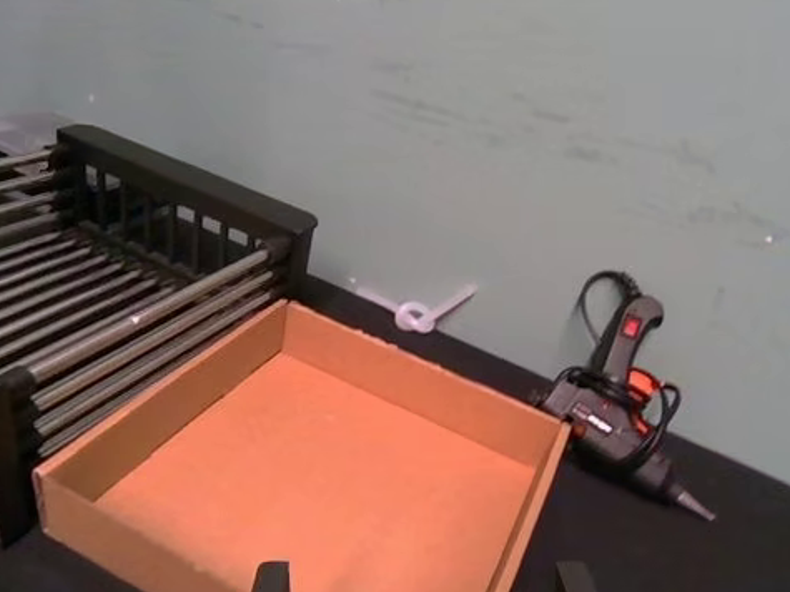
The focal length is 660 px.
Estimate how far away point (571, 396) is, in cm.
41.7
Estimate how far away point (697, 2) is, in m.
0.35
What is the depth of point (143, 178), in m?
0.44
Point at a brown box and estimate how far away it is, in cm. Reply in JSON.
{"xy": [305, 443], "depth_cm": 38.4}
